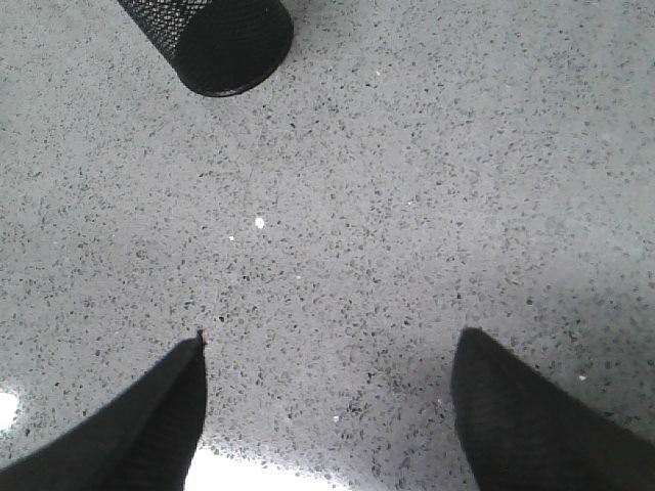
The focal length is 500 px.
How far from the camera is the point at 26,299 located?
0.985 ft

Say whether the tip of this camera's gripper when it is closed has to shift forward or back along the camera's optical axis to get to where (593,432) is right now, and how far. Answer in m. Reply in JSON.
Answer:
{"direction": "back", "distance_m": 0.045}

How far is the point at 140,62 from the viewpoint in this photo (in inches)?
13.71

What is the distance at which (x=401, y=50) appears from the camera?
0.974 ft

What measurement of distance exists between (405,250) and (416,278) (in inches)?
0.63

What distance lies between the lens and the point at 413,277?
24.6cm

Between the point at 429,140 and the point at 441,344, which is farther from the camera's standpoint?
the point at 429,140

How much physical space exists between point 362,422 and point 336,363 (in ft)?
0.096

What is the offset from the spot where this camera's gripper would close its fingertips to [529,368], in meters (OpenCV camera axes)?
(0.036, -0.007, -0.023)

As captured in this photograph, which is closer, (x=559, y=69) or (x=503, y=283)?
(x=503, y=283)

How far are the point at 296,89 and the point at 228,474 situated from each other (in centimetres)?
21.4

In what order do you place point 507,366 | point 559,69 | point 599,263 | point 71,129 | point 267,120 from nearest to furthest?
point 507,366, point 599,263, point 559,69, point 267,120, point 71,129

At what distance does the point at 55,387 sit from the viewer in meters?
0.274

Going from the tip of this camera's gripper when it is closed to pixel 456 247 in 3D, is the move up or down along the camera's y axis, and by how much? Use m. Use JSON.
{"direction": "up", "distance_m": 0.026}

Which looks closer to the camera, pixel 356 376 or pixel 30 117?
pixel 356 376

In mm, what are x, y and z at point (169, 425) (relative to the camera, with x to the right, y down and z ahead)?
(-28, 33, 89)

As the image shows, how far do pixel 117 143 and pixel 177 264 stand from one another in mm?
102

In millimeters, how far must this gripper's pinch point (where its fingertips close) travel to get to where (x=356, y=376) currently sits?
124

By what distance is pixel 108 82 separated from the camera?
0.349 meters

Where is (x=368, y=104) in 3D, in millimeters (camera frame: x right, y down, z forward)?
(22, -75, 289)

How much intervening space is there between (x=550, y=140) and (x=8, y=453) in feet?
1.067

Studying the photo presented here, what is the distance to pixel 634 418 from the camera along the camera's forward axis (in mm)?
203

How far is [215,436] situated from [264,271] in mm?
84

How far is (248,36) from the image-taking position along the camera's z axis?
297mm

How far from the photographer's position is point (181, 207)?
0.296 metres

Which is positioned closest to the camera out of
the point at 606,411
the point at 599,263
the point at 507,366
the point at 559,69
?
the point at 507,366

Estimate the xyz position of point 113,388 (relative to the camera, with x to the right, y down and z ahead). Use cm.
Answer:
(-11.5, 8.0, 26.5)
